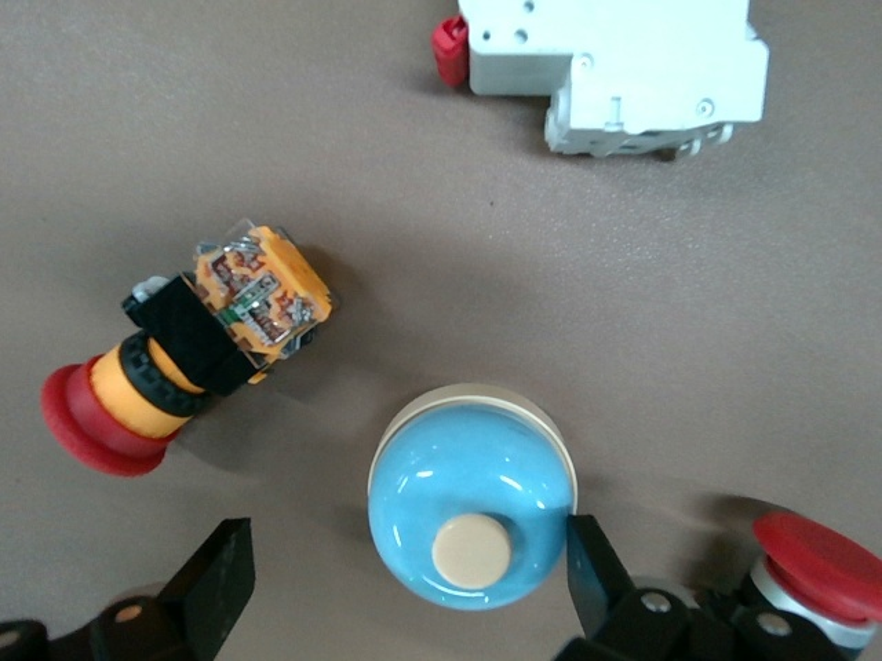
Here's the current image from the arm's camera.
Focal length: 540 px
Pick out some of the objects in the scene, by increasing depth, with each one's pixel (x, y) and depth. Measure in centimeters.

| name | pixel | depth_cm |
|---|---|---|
| white circuit breaker | [670, 77] | 11.7 |
| red emergency stop button | [835, 577] | 13.6 |
| blue round container | [472, 489] | 13.6 |

